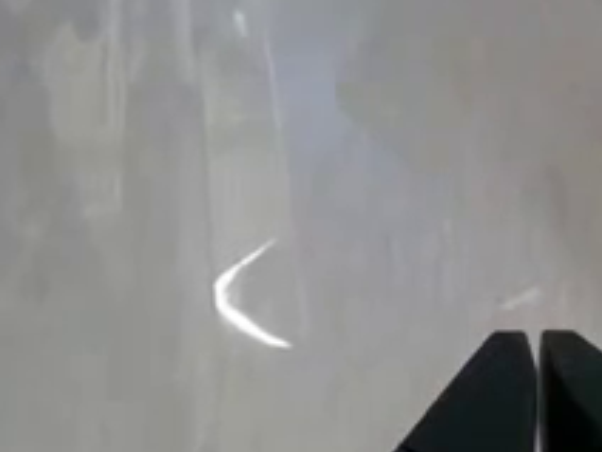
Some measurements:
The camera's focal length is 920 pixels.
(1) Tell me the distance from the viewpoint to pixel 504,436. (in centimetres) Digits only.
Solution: 7.7
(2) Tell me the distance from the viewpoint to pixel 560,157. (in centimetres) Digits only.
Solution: 35.0
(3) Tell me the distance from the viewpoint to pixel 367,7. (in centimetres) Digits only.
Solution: 43.0
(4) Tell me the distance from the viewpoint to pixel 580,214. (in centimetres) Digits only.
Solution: 32.8
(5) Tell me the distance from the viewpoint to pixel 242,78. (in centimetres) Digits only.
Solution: 40.0
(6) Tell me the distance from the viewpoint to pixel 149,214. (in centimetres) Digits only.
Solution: 34.9
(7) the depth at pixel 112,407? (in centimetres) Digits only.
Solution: 29.2
